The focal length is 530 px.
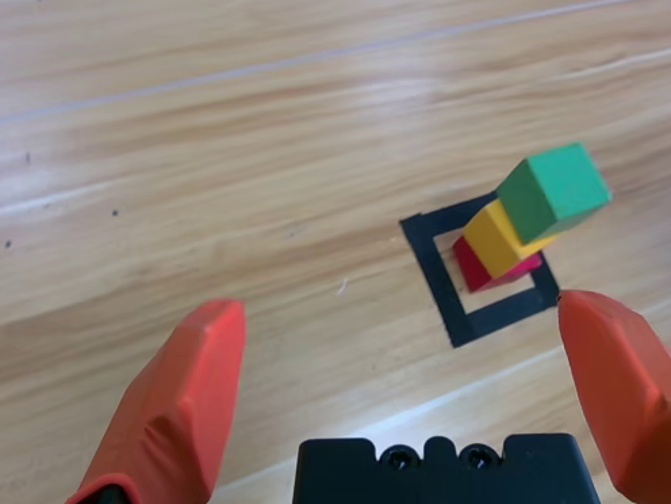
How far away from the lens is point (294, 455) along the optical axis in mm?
334

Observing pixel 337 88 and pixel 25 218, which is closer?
pixel 25 218

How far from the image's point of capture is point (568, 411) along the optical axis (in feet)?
1.203

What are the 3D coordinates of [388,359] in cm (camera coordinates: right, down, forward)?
(3.7, 7.4, 36.4)

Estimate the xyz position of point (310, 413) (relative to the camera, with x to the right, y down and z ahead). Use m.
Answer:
(-0.016, 0.106, 0.344)

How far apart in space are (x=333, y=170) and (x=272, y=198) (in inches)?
2.05

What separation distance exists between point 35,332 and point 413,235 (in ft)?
0.854

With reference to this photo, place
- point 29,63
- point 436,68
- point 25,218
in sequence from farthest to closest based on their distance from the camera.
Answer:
point 436,68 > point 29,63 > point 25,218

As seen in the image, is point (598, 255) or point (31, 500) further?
point (598, 255)

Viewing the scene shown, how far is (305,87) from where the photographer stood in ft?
1.416

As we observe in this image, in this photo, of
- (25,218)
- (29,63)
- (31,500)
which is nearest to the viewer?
(31,500)

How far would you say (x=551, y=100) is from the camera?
462 mm

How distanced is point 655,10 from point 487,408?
1.449 feet

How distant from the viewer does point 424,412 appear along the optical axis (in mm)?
354

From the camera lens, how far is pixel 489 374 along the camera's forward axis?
36.9cm

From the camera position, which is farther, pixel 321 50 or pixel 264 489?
pixel 321 50

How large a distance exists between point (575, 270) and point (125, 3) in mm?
410

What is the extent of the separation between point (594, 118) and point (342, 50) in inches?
8.98

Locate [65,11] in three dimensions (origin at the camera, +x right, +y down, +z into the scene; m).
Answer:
(-0.203, -0.181, 0.424)

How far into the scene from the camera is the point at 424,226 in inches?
15.85

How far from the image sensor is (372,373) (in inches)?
14.12

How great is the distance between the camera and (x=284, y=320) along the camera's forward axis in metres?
0.364

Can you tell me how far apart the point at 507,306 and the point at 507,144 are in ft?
0.462
